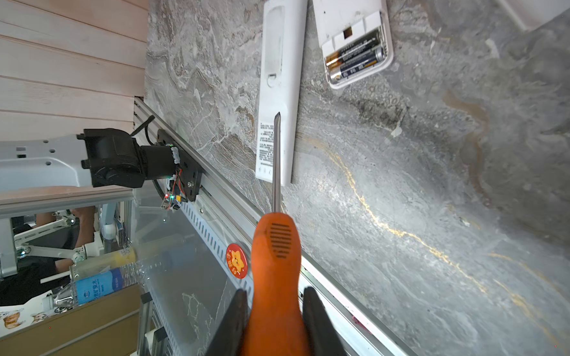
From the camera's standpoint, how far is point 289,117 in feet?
0.728

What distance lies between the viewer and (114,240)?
854mm

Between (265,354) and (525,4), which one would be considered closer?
(265,354)

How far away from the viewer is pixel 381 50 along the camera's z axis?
0.168m

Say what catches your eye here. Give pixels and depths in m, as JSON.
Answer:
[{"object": "orange screwdriver", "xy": [275, 272], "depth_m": 0.084}]

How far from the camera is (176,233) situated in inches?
18.60

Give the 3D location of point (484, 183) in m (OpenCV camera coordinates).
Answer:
(0.127, 0.003, 0.146)

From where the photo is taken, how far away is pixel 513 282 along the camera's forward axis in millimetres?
142

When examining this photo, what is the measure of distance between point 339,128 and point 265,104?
0.086m

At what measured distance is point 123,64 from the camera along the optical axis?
55.0 cm

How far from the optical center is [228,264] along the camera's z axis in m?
0.328

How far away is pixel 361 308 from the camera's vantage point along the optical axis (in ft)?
0.677

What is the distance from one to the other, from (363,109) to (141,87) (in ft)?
2.167

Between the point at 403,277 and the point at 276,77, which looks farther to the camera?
the point at 276,77

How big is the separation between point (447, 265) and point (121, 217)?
982 mm

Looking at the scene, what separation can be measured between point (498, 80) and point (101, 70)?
2.429ft

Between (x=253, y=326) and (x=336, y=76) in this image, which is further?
(x=336, y=76)

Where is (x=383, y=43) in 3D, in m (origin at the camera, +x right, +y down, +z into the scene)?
(0.074, -0.095, 0.168)
